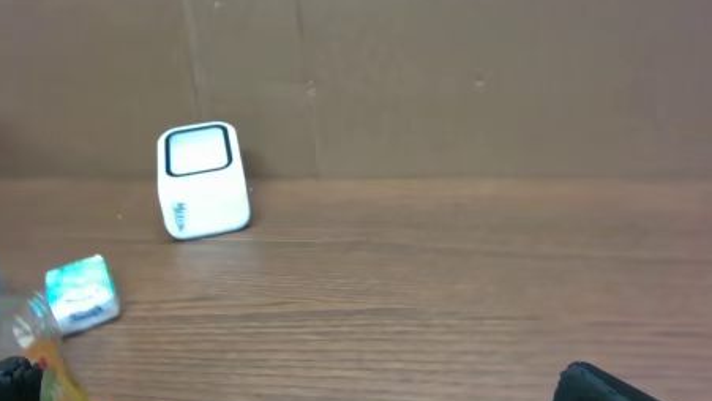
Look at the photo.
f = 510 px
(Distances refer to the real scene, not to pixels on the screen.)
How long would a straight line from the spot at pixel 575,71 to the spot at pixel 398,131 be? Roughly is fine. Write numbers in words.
Nineteen centimetres
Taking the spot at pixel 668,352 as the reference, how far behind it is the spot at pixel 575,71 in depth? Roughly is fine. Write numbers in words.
Twenty centimetres
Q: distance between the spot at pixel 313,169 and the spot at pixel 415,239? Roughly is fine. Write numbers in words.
Twenty centimetres
